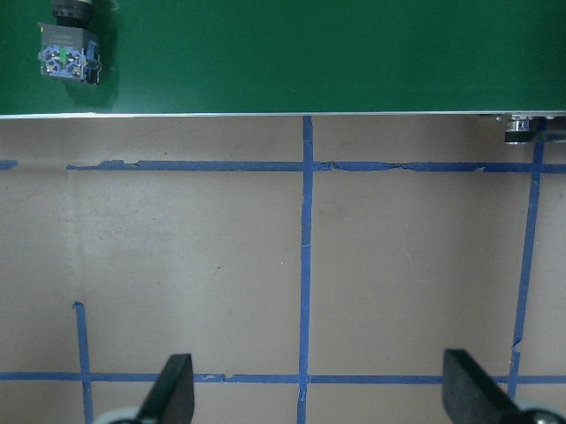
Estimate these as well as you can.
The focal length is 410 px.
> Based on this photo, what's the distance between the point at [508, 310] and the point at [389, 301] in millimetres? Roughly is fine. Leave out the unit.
132
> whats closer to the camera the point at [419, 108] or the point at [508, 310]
point at [419, 108]
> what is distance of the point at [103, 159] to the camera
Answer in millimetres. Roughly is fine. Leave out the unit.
423
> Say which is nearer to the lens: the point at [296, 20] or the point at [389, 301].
point at [296, 20]
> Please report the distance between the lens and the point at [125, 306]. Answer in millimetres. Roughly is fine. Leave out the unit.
449
